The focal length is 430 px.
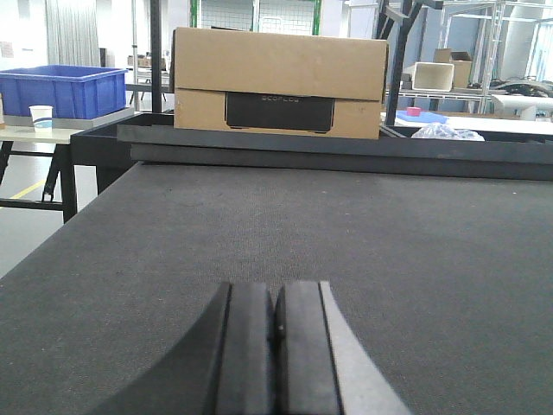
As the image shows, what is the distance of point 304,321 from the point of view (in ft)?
0.304

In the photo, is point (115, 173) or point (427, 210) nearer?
point (427, 210)

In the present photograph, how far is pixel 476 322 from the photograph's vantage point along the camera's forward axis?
0.413 metres

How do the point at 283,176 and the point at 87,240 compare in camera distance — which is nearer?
the point at 87,240

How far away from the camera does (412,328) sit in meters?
0.396

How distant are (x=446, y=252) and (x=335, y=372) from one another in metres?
0.540

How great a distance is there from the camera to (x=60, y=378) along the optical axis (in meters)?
0.318

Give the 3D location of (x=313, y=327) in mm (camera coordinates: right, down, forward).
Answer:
(10, 29, 91)

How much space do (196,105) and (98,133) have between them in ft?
1.972

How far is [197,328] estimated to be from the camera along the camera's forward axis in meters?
0.092

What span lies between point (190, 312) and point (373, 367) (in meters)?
0.344

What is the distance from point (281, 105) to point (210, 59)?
0.587 feet

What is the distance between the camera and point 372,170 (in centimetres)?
95.8

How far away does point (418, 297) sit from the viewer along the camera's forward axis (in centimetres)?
45.0

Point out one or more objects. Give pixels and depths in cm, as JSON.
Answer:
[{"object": "white cup", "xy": [40, 117], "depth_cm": 136.5}, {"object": "cardboard box", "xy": [278, 82], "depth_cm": 91.8}, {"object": "blue bin", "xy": [63, 91], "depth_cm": 143.5}, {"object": "belt", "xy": [346, 225], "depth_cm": 63.9}]

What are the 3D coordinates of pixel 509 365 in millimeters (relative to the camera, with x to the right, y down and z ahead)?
(199, 145, 353)

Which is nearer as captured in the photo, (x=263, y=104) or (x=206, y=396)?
(x=206, y=396)

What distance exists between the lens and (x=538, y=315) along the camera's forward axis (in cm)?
42.9
